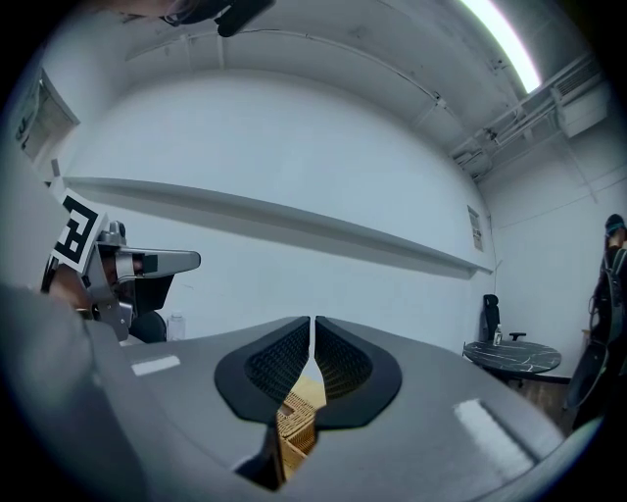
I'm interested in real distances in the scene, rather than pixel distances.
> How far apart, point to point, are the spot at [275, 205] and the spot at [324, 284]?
0.521 metres
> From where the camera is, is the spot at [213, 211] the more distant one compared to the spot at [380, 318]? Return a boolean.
false
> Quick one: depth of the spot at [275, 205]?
0.720 metres
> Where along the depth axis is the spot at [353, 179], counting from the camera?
0.861 metres
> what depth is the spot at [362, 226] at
0.820 metres
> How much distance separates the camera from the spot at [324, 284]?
0.855 metres
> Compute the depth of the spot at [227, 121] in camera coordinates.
0.731 metres
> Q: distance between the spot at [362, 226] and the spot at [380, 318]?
0.627 metres
